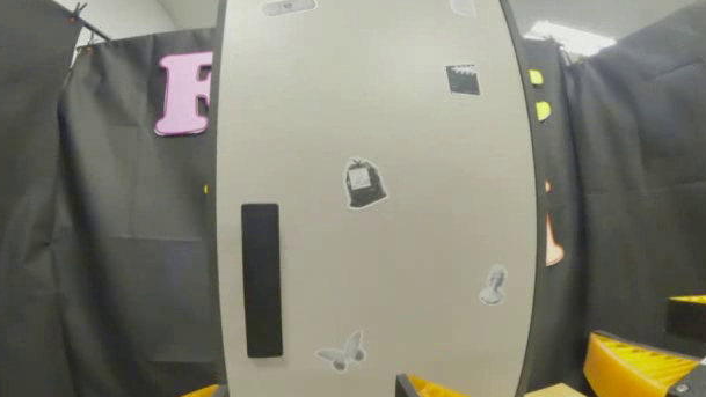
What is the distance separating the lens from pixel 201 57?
1.14 meters

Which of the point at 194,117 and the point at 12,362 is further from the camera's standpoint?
the point at 194,117

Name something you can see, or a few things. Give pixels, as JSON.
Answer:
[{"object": "black vertical handle", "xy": [260, 280]}, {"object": "tall grey cabinet", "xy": [375, 232]}]

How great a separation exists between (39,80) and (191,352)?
1.15 m

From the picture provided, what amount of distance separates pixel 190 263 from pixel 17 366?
0.69 metres

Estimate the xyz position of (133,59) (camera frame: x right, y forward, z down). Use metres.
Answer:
(-0.799, 1.112, -0.594)

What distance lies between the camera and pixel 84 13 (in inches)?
41.78

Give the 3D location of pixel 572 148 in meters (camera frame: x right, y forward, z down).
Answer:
(0.811, 1.181, -0.198)

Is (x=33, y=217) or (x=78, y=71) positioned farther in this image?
(x=78, y=71)

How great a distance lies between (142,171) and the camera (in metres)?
1.03

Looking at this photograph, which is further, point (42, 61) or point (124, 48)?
point (124, 48)

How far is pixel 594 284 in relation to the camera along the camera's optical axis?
1.02 m

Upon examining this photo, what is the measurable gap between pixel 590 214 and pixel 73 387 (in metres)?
1.86

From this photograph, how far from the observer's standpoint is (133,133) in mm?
1049

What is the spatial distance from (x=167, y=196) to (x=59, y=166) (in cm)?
42.8

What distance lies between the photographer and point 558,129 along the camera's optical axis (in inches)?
46.74

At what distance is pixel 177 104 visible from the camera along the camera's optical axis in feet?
3.62

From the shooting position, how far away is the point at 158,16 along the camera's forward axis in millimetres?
2191
